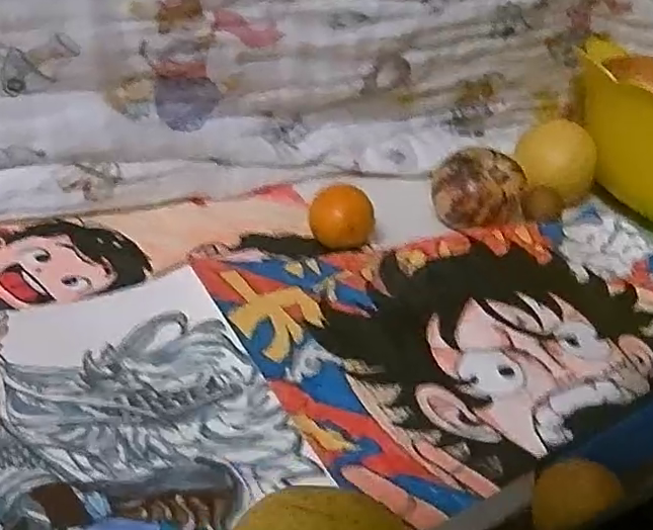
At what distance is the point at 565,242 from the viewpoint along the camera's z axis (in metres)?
0.421

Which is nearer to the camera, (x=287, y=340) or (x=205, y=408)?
(x=205, y=408)

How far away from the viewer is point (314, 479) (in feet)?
0.758

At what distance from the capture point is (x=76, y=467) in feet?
0.740

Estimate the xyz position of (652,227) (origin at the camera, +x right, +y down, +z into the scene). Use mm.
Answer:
(222, -35, 484)

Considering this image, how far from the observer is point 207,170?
16.14 inches

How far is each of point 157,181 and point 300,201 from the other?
85 mm

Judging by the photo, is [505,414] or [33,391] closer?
[33,391]

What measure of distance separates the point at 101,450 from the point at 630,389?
21.6 centimetres

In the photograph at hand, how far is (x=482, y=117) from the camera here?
20.61 inches

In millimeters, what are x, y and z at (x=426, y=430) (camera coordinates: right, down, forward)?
(36, 59, 263)

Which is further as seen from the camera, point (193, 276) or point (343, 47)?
point (343, 47)

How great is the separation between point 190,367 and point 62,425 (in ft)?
0.184

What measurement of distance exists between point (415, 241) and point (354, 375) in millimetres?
125

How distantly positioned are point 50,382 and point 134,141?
16.2 cm

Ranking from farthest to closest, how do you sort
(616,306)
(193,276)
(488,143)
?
(488,143), (616,306), (193,276)

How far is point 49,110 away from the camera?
354 mm

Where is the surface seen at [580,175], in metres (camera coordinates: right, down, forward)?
(0.163, -0.064, 0.468)

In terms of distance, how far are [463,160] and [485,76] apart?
11.9cm

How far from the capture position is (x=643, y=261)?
40.2 centimetres

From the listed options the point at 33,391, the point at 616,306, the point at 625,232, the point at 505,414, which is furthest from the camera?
the point at 625,232

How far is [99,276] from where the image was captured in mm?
335

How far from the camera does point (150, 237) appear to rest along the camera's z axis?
0.374 meters
